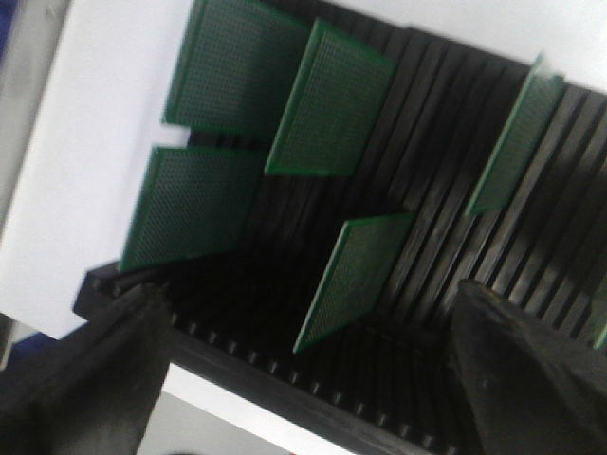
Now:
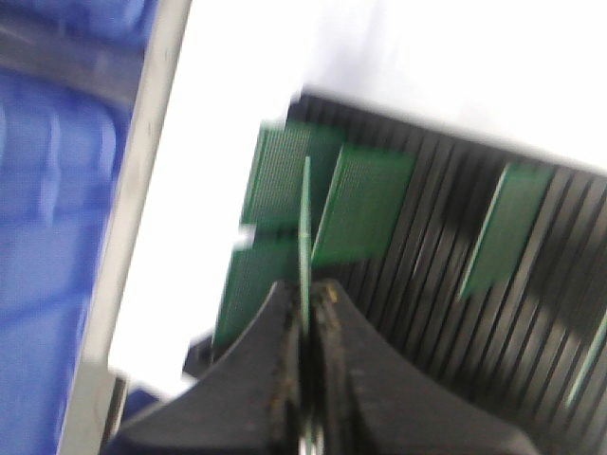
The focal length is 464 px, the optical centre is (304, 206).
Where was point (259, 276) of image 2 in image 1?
[192, 194]
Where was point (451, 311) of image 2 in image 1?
[428, 250]
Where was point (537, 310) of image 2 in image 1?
[529, 248]
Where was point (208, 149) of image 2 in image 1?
[128, 36]
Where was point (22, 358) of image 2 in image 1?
out of view
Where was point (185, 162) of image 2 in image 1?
[97, 53]
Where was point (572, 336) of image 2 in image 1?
[565, 281]
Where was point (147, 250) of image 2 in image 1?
[43, 167]
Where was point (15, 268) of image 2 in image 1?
out of view
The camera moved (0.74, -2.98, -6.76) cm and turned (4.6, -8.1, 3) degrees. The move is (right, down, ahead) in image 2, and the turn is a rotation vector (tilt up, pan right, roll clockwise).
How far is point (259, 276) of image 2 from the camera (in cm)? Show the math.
Match in image 1: (192, 194)
Lens distortion: small
Corrected for the turn = (192, 194) rotated by (-4.6, 8.1, -3) degrees = (260, 235)
Disparity in y = 235 - 276 = -41 px
Pixels from centre = 235 - 206 = 29 px
Depth = (focal length · move down - pixels from centre · move ahead) / disparity = (464 · (-2.98) - 29 · (-6.76)) / (-41) = (-1382.72 - (-196.04)) / (-41) = -1186.68 / (-41) = 28.9 cm
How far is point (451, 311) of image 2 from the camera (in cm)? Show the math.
Match in image 1: (428, 250)
Lens distortion: small
Corrected for the turn = (428, 250) rotated by (-4.6, 8.1, -3) degrees = (507, 282)
Disparity in x = 507 - 451 = 56 px
Pixels from centre = 507 - 304 = 203 px
Depth = (focal length · move right - pixels from centre · move ahead) / disparity = (464 · 0.74 - 203 · (-6.76)) / 56 = (343.36 - (-1372.28)) / 56 = 1715.64 / 56 = 30.6 cm
